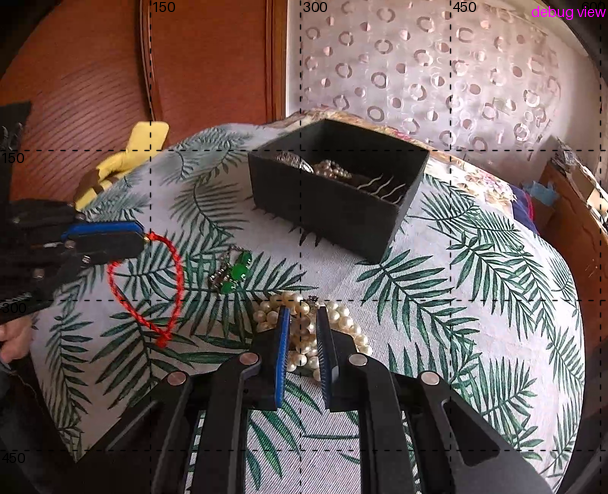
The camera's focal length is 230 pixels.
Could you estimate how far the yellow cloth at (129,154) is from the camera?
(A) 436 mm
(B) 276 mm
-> A
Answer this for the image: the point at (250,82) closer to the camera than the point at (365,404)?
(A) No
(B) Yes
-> A
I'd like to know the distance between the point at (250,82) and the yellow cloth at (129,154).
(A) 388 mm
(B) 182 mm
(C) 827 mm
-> C
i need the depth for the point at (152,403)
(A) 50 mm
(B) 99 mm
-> A
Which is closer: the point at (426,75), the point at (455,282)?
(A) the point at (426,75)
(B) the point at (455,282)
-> B
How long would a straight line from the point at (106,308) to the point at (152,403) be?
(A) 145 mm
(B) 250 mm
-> A
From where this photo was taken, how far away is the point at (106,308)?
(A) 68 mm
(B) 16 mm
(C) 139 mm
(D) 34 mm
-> C
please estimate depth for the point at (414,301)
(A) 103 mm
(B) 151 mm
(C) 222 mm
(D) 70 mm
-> B
